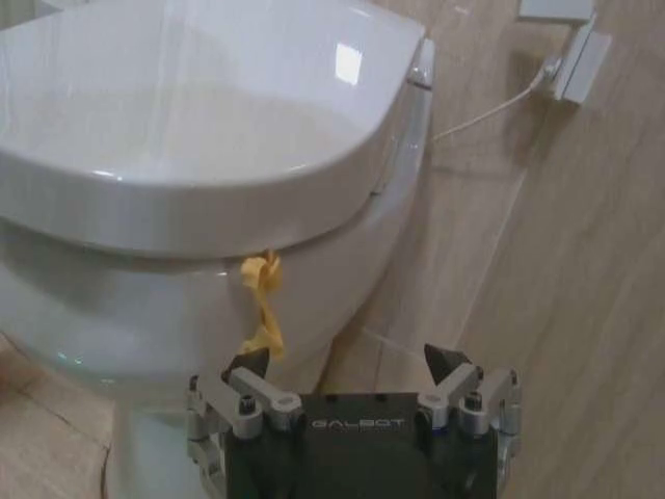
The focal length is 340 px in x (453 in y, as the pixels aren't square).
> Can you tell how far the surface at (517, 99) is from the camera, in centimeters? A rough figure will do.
The surface at (517, 99) sits about 69 cm away.
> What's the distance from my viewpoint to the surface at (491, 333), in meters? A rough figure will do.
Approximately 0.70 m.
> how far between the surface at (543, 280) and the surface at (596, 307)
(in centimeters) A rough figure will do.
About 15 cm, straight-line.
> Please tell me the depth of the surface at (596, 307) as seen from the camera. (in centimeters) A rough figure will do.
The surface at (596, 307) sits about 40 cm away.
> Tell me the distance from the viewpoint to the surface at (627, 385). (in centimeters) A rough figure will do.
I'd estimate 33 cm.
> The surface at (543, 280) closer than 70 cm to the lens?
yes
